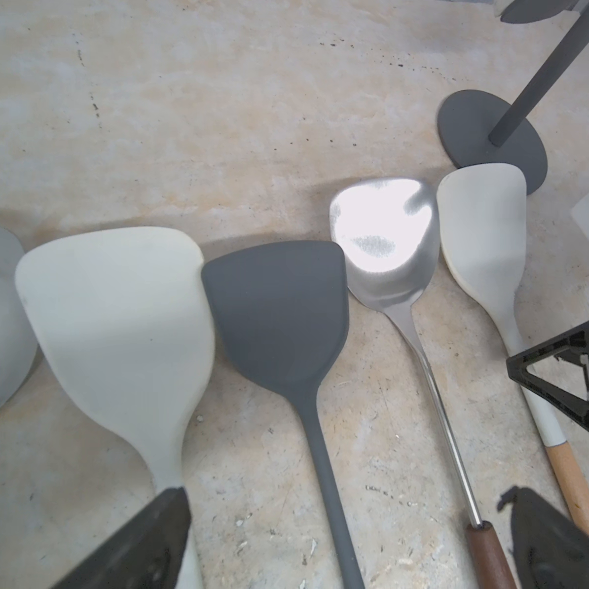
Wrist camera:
Query: How far above or below the gripper's pointing line does the wooden handle at <584, 511> sit in the in-hand camera, in inches? Roughly is fine. Spell it out.
Result: Six inches down.
Query: Calculate the end-effector-frame translation, excluding approach, that aligns the gripper with the spatula at <111, 291>. (in inches) Roughly is fine. Spell it out.
Result: Five inches left, one inch up.
Query: Figure out whether the metal spoon at <384, 213> lies left or right of the hand.
Result: Right.
Query: How far should the hand move laterally to line up with the wooden handle at <584, 511>, in inches? Roughly is fine. Spell it out.
Result: Seven inches right.
Query: Does the TCP fall short of the metal spoon at <384, 213> after 20 inches along its heading? Yes or no?
Result: No.
Query: If we only count the gripper's forward direction, how far is the spatula at <111, 291> from the fingertips, in inches? Roughly is fine. Spell it out.
Result: Four inches.
Query: How far forward until the jaws are level with the wooden handle at <584, 511>, in inches? Roughly is fine. Spell it out.
Result: Four inches.
